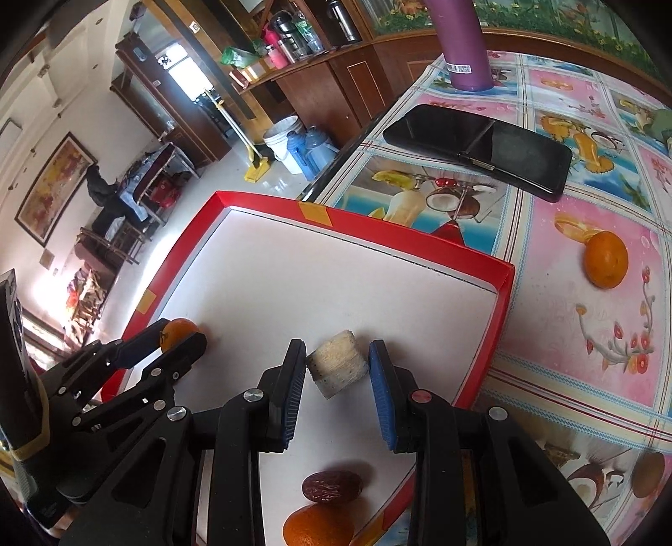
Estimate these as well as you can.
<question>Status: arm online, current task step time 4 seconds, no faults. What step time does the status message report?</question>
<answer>The reported step time is 4 seconds.</answer>
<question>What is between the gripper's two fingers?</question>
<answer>A small, pale, cube-shaped block is between the fingers.</answer>
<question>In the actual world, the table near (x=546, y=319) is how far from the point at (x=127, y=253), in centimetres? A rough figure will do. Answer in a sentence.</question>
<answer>It comes to 387 centimeters.</answer>
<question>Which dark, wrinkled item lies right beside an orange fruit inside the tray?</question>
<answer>A brown date-like fruit</answer>
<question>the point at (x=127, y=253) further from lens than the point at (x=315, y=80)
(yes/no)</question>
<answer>yes</answer>
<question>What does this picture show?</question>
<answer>A black two-fingered gripper works over a red-rimmed white tray on a table with a colourful patterned cover, with a room visible behind.</answer>
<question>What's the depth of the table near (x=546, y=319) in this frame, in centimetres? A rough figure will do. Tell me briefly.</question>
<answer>About 10 centimeters from the camera.</answer>
